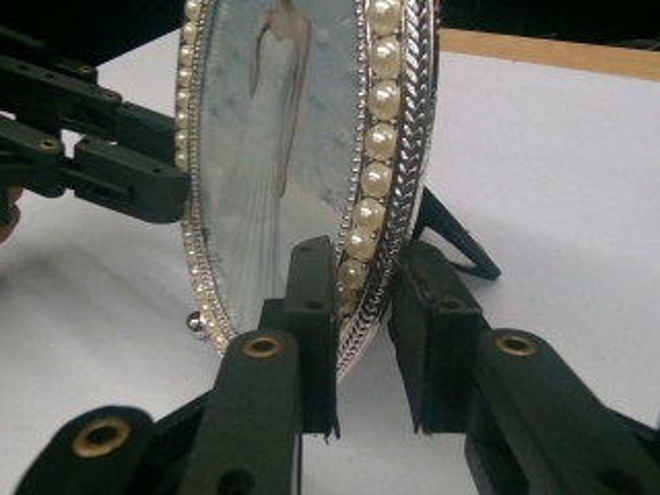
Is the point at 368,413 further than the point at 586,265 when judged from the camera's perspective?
No

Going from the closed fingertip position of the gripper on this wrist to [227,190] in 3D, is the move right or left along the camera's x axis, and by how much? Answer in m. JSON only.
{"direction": "left", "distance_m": 0.044}

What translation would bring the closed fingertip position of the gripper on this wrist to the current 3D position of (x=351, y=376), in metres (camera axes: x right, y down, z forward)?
(0.001, 0.045, 0.066)

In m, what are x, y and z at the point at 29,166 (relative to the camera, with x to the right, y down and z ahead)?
(-0.103, -0.028, 0.151)

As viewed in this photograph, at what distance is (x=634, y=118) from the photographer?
0.917 ft

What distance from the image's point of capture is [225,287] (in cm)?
16.8

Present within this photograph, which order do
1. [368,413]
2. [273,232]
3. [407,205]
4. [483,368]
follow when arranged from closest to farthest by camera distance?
[483,368]
[407,205]
[273,232]
[368,413]

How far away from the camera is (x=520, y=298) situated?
19.5 cm

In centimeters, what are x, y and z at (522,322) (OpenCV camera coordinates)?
(7.9, 3.1, 18.5)

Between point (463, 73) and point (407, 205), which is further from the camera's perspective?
point (463, 73)

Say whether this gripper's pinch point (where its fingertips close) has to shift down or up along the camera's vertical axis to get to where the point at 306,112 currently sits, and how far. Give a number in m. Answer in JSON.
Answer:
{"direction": "up", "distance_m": 0.041}

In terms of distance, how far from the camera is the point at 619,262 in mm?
201

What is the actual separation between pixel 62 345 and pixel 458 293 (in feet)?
0.658

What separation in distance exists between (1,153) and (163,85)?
0.303 m

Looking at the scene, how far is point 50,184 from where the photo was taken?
159 millimetres

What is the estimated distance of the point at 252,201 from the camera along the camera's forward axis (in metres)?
0.148

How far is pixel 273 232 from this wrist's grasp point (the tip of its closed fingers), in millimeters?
40

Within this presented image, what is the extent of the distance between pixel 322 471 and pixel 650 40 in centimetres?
172.2

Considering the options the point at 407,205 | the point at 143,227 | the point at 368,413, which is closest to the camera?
the point at 407,205

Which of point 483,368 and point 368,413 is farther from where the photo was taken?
point 368,413

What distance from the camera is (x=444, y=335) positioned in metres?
0.074

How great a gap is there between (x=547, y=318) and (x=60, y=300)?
9.25 inches

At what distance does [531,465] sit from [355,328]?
4.8 cm

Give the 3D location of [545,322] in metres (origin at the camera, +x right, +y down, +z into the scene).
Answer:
(0.088, 0.031, 0.184)

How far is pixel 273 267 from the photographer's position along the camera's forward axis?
0.477ft

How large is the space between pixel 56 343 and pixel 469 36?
0.433 m

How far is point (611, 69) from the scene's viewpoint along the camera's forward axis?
360mm
